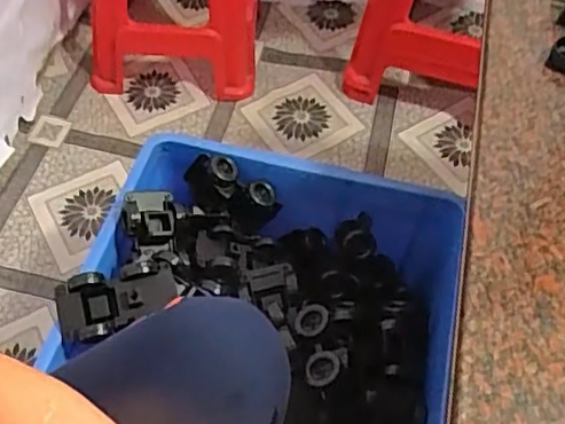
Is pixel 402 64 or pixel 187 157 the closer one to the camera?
pixel 187 157

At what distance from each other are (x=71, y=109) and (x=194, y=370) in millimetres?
1369

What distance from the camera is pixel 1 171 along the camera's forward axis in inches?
56.03

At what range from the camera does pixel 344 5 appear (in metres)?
2.082

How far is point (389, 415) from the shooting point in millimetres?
857

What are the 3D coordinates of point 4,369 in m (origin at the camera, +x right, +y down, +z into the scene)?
(-0.141, 0.080, 0.327)

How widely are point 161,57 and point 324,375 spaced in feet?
3.683

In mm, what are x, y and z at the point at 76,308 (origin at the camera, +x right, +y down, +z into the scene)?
(-261, 122, 832)

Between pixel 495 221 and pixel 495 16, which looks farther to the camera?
pixel 495 16

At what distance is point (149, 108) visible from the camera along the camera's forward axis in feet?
5.248

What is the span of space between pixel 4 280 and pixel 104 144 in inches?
15.29

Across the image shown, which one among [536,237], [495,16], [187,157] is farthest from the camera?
[187,157]

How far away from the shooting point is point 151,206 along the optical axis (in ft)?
3.051

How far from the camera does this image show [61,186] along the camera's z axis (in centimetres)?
141.9

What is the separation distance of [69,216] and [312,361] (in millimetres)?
788

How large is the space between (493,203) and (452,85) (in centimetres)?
116.0

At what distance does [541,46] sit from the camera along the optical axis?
2.584 ft

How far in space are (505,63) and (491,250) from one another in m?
0.259

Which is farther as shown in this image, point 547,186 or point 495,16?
point 495,16

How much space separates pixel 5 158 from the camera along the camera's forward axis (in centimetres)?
143.5

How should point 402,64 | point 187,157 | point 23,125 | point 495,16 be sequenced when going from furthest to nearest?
point 402,64 > point 23,125 > point 187,157 > point 495,16

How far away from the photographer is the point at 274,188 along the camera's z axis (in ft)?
3.482

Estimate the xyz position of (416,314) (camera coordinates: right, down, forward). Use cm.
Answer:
(18.1, 14.3, 96.1)
